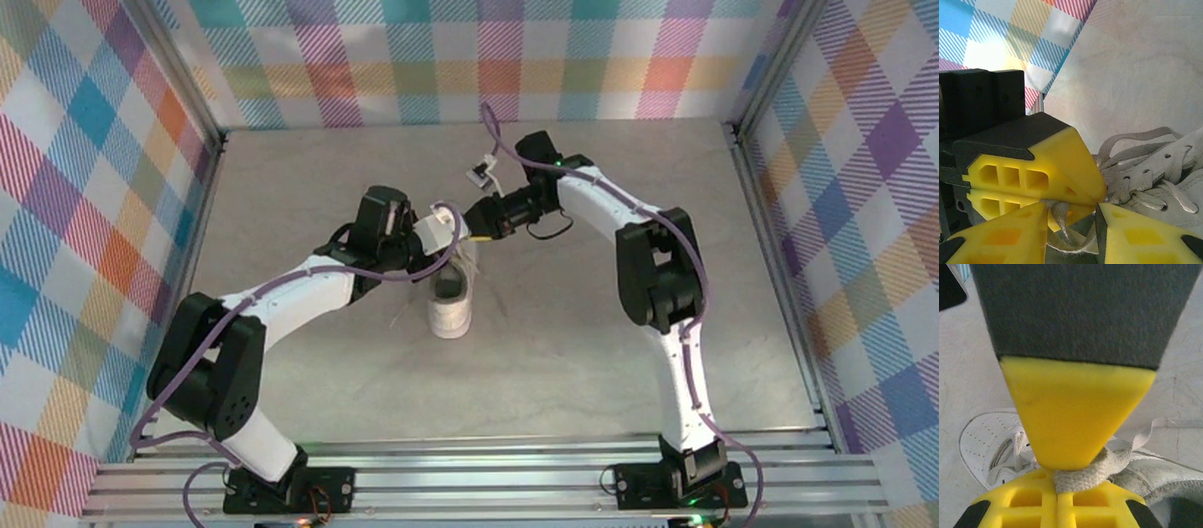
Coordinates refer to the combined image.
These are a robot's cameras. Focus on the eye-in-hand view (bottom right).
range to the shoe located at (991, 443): 0.179 metres
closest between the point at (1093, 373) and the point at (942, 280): The point at (1093, 373)
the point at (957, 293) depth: 0.108 metres
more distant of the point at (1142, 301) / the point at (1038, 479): The point at (1038, 479)
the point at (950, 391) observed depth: 0.311 metres
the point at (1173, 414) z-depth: 0.208 metres
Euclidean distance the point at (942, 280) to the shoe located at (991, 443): 0.125 metres
